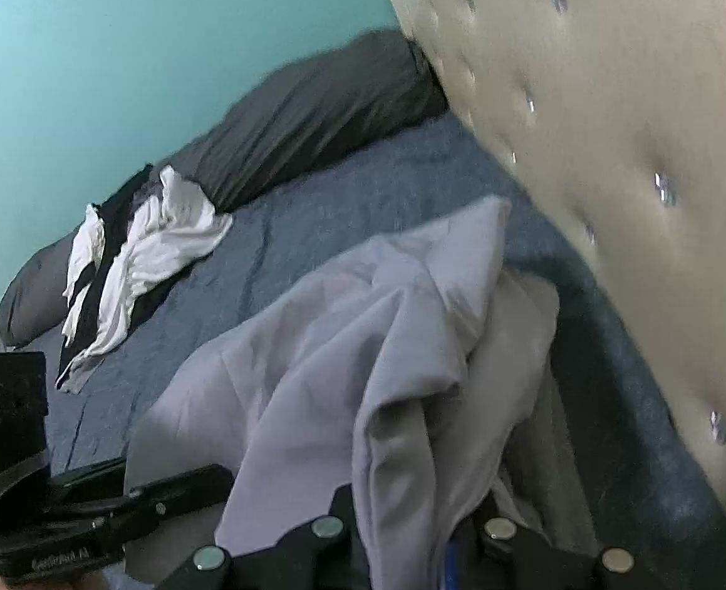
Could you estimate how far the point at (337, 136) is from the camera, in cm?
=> About 74.0 cm from the camera.
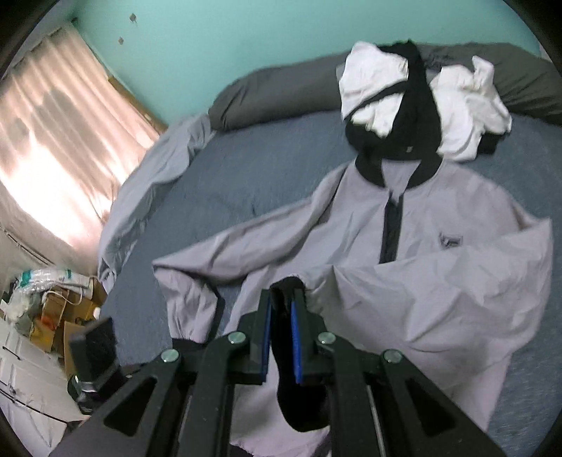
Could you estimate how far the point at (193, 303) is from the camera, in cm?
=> About 39.0 cm from the camera.
